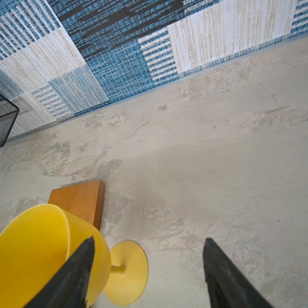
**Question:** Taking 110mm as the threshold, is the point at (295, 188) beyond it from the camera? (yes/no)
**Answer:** Yes

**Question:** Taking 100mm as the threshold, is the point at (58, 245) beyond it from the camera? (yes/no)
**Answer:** Yes

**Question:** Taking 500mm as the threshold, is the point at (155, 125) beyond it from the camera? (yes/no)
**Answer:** No

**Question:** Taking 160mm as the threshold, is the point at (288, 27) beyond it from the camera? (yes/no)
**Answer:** Yes

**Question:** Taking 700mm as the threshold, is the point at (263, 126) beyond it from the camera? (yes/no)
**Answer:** No

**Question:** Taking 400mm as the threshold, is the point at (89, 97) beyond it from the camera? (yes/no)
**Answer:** Yes

